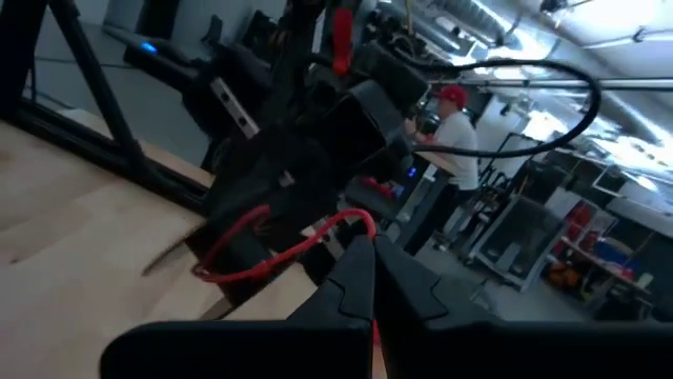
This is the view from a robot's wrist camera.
Q: What distance is pixel (433,219) from the camera at?
A) 0.86 m
B) 1.51 m
C) 2.66 m
A: C) 2.66 m
Q: Tell me how far into the scene pixel (108,198) sits, measured from the camera.
A) 0.48 m
B) 1.78 m
C) 0.92 m
A: A) 0.48 m
Q: pixel (270,85) further than 0.11 m from cam
A) Yes
B) No
A: A) Yes
Q: Calculate the distance from pixel (368,204) to pixel (165,82).
A) 4.70 m
B) 2.23 m
A: B) 2.23 m
Q: Work out how far pixel (368,204) is from the camera's viewpoint.
A) 1.80 m
B) 2.98 m
A: B) 2.98 m
